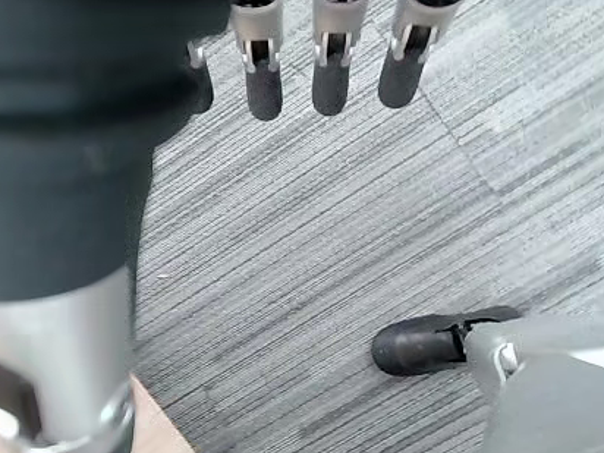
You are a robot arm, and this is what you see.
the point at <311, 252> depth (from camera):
56.5 cm
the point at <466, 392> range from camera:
54.1 cm
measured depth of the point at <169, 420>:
55.6 cm
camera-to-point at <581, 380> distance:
21.4 cm
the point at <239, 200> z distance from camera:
57.7 cm
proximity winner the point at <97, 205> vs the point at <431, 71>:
the point at <97, 205>
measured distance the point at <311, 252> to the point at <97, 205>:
50.8 cm
